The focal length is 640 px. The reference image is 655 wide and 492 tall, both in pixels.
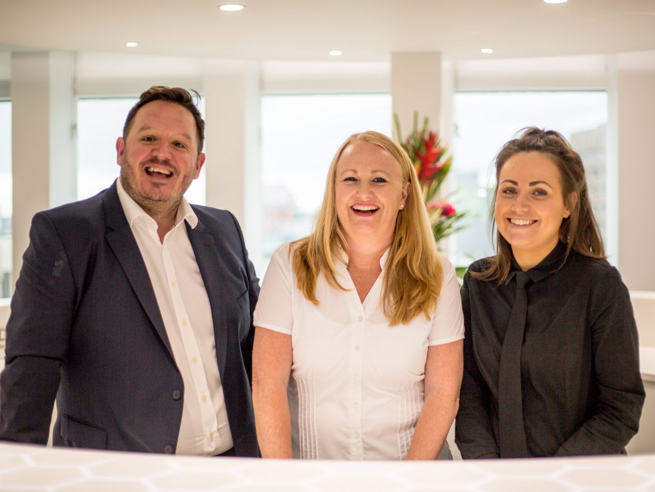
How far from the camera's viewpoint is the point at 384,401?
1.77 meters

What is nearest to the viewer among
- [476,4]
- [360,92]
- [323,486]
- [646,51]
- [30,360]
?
[323,486]

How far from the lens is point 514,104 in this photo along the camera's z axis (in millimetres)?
6102

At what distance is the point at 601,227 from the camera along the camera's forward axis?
6.08 meters

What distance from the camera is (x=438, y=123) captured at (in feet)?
17.1

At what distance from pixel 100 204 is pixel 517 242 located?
1232mm

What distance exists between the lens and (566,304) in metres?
1.78

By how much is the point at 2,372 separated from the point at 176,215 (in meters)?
0.66

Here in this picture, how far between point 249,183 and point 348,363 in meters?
4.65

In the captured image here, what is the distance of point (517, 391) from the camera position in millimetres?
1756

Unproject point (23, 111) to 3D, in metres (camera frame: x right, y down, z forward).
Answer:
(-2.81, -1.24, 5.98)

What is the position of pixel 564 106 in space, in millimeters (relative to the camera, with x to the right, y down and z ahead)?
(2234, -1313, 6028)

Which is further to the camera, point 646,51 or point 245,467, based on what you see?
point 646,51

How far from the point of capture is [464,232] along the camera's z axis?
6.30 meters

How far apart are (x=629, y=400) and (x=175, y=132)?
1523mm

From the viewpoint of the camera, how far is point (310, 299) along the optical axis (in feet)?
5.90

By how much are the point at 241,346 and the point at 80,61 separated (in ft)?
17.4

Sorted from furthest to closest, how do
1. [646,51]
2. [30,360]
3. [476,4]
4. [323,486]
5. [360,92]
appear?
[360,92] > [646,51] > [476,4] > [30,360] > [323,486]

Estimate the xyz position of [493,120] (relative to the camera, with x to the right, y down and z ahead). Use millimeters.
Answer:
(1589, -1204, 6144)

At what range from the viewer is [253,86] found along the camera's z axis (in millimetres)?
6293

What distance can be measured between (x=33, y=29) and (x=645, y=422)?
457 cm

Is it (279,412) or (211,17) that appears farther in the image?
(211,17)

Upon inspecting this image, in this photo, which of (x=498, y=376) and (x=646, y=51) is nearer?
(x=498, y=376)
